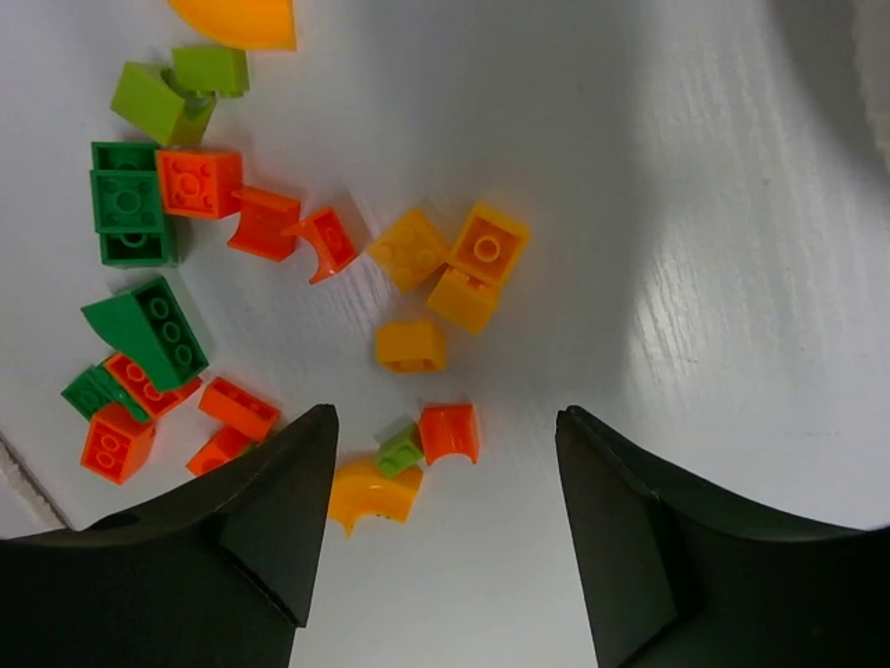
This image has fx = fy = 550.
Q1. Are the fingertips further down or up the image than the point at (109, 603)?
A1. up

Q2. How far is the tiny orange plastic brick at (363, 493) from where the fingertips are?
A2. roughly 2.0 inches

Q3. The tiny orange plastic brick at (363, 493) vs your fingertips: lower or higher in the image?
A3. lower

